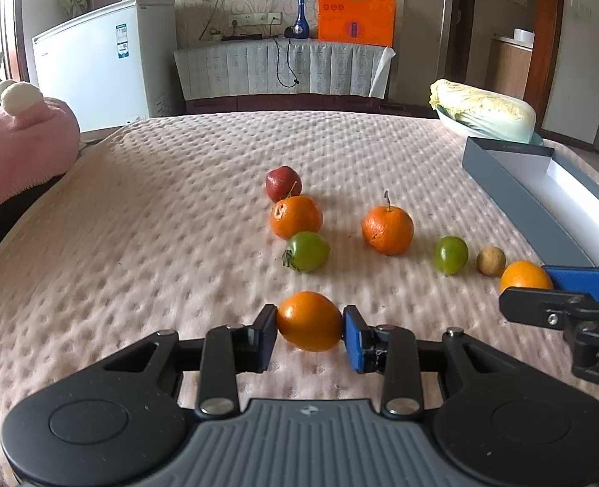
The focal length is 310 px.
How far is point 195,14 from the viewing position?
1628 millimetres

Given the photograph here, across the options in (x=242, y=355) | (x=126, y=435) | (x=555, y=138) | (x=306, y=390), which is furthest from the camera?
(x=555, y=138)

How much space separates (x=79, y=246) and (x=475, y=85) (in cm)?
385.1

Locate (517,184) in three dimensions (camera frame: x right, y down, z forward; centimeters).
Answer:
(21.1, -5.6, 24.8)

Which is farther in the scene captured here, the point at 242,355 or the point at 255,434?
the point at 242,355

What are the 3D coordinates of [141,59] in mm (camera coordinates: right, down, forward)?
(-840, -956, 1288)

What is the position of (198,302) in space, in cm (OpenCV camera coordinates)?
(-6.7, 3.9, 19.9)

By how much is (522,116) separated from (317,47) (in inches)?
54.60

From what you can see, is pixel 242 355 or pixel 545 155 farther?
pixel 545 155

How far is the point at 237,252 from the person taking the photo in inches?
9.40

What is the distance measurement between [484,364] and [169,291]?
19.5 centimetres

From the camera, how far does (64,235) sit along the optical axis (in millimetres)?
250

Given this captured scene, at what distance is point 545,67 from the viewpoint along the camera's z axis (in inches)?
64.20

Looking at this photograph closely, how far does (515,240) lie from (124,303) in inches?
13.14

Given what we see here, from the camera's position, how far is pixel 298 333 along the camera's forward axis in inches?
5.53

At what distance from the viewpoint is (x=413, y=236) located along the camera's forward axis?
25.3 cm

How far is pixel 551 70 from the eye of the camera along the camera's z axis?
161.2cm

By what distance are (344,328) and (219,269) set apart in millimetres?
114

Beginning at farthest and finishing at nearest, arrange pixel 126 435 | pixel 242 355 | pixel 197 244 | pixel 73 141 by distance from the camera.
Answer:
1. pixel 73 141
2. pixel 197 244
3. pixel 242 355
4. pixel 126 435

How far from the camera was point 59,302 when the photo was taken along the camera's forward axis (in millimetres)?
189

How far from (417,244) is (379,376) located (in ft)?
0.41

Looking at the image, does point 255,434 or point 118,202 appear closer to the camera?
point 255,434

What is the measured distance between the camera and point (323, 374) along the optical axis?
0.528 feet
